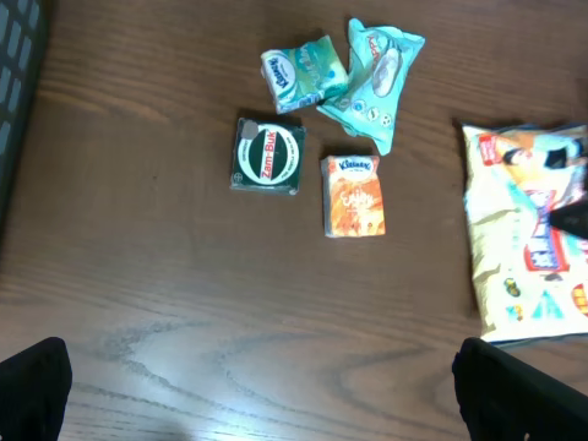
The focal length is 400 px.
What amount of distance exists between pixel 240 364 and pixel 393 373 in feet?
0.487

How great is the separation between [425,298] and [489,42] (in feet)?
0.912

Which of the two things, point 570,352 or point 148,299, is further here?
point 570,352

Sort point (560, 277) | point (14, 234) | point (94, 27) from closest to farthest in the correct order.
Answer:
point (14, 234), point (94, 27), point (560, 277)

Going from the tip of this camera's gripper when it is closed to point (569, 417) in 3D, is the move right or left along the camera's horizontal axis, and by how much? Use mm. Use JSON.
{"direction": "right", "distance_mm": 52}

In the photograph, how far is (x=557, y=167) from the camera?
16.19 inches

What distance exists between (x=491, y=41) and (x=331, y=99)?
0.661ft

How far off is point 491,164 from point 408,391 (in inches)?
9.29

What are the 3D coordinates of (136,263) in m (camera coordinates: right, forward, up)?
(-0.146, 0.356, -0.040)

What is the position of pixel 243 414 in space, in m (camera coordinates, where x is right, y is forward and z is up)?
(-0.048, 0.364, -0.180)

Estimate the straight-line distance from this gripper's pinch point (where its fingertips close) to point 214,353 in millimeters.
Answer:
291

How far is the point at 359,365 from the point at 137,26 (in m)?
0.391

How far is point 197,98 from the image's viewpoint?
0.377m

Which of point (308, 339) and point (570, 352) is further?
point (570, 352)

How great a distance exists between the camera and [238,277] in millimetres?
372

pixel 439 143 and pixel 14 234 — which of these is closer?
pixel 14 234

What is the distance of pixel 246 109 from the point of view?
38.4 cm

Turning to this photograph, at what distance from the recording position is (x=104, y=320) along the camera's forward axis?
1.142 feet

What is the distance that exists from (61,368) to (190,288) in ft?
0.919

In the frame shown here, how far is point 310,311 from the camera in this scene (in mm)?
382

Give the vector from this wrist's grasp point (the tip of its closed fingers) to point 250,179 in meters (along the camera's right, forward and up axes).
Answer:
(-0.030, 0.262, 0.071)

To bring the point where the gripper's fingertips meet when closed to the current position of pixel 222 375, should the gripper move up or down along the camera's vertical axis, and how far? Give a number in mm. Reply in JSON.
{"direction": "down", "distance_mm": 110}

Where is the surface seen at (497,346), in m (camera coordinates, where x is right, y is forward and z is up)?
(0.201, 0.411, -0.125)

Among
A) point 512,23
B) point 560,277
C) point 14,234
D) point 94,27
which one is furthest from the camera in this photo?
point 512,23

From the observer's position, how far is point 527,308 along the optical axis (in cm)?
39.6

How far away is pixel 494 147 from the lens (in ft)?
1.339

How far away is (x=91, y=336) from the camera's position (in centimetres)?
34.5
